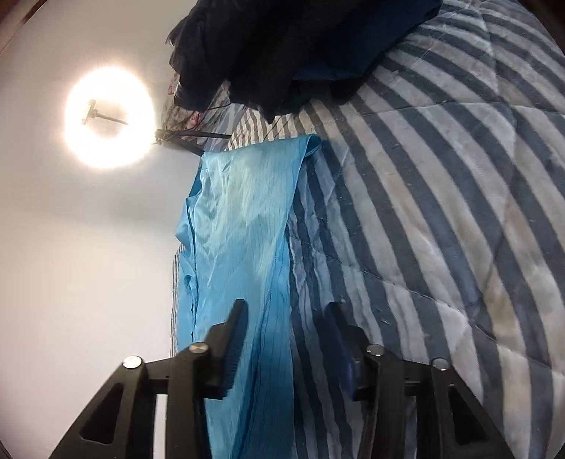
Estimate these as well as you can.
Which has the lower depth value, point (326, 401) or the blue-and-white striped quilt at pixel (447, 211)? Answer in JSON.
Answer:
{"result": "blue-and-white striped quilt at pixel (447, 211)"}
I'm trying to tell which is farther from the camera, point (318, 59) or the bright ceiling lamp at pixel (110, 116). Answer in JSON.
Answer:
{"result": "bright ceiling lamp at pixel (110, 116)"}
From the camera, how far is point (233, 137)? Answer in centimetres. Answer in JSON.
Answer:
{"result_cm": 50}
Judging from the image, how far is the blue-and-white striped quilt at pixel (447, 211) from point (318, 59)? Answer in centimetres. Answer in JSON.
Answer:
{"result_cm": 14}
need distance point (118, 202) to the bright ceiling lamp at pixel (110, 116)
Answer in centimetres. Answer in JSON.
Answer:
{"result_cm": 47}
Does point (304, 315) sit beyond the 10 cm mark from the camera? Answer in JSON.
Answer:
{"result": true}
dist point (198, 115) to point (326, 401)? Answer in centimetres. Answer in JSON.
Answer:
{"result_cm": 120}
